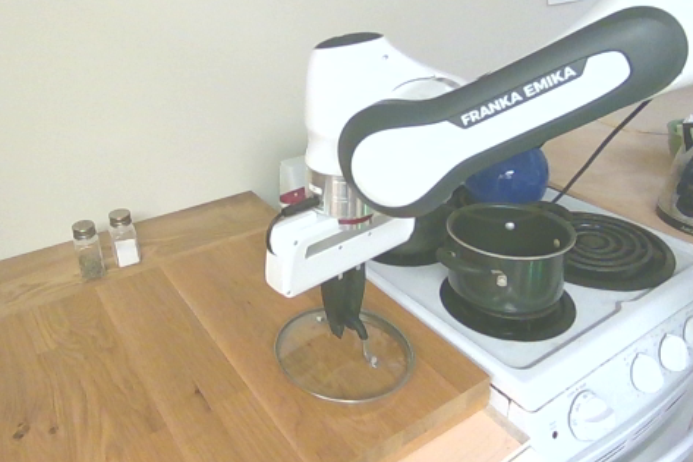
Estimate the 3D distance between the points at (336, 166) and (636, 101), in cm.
26.6
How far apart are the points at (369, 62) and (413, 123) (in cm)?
12.0
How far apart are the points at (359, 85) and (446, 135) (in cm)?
13.2
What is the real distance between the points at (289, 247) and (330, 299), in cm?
12.6
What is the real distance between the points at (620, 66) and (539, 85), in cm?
5.1
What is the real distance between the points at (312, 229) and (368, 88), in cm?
15.2
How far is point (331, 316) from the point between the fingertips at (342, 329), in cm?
2.9
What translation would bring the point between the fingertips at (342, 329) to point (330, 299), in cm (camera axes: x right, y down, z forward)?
-1.6, -4.2, -3.2
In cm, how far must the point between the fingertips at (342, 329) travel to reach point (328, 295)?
6.1
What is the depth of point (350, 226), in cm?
61.8
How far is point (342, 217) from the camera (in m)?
0.601
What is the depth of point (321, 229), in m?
0.604
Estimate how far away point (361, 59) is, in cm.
54.1
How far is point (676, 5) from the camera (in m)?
0.386
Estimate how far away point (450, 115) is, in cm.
43.5
